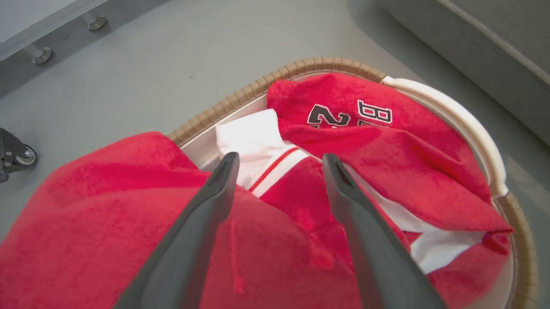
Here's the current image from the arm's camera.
How far off is the spot at (488,42) from whoever took this picture in cm? No need to be exact. Don't use digits. twenty-three centimetres
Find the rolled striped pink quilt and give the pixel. no rolled striped pink quilt visible
What distance is the spot at (424,285) from the camera at in cm? No need to be exact. Don't use digits. five centimetres
Depth ordering question: the striped garment near (386,142) in front of the spot at (191,149) relative to the camera? (Y/N) Y
